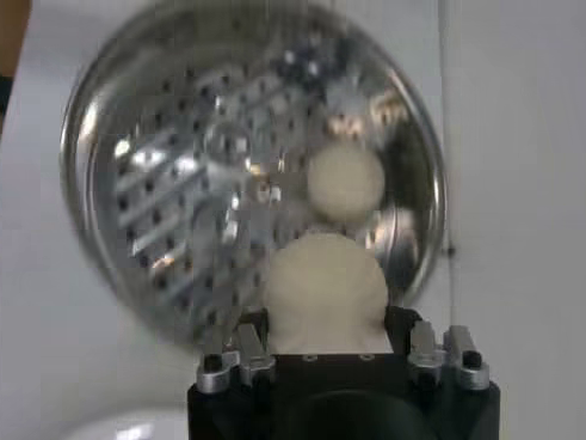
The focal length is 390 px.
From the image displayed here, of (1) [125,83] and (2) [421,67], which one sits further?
(2) [421,67]

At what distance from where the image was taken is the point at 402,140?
14.45 inches

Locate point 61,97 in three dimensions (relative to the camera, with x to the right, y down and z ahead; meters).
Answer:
(-0.271, -0.143, 0.474)

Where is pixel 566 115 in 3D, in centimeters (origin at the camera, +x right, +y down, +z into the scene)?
(32.9, -12.6, 45.6)

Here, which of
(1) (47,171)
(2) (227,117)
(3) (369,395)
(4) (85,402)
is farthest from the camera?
(1) (47,171)

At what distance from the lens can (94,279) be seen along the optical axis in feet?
1.446

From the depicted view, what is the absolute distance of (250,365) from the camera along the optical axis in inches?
5.89

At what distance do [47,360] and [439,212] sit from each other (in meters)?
0.415

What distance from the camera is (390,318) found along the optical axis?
211mm

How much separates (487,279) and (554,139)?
20.2 cm

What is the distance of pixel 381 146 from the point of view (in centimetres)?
37.9

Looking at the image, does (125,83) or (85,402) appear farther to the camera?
(85,402)

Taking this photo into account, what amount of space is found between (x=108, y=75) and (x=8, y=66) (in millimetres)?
1070

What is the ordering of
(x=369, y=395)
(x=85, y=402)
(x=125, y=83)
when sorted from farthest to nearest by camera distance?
(x=85, y=402), (x=125, y=83), (x=369, y=395)

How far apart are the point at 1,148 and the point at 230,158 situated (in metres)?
0.277

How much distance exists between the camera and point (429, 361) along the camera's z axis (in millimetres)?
147

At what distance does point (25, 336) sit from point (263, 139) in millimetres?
315

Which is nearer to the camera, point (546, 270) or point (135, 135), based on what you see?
point (135, 135)

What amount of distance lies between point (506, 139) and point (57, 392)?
625 millimetres

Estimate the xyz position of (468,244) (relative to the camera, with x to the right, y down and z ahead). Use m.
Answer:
(0.267, 0.037, 0.583)

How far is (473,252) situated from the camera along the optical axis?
1.872ft

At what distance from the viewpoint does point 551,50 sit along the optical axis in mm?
485

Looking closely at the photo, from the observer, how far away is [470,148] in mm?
601
